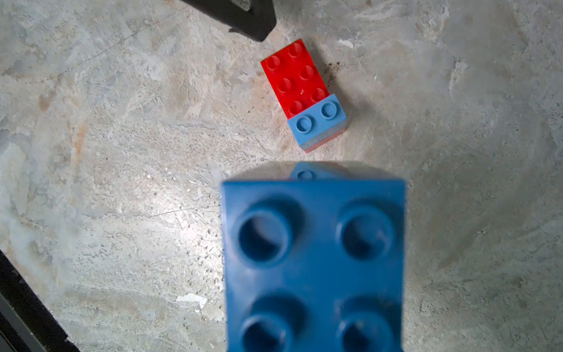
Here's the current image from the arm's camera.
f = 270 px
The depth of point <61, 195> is 0.220 m.
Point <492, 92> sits 0.171 m from the camera.
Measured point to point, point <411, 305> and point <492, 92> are 0.145 m apart.
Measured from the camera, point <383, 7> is 0.184 m away.
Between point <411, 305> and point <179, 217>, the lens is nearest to point <411, 305>.
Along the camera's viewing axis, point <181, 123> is 0.206 m out.
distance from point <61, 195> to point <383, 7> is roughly 0.266 m
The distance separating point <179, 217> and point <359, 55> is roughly 0.166 m.
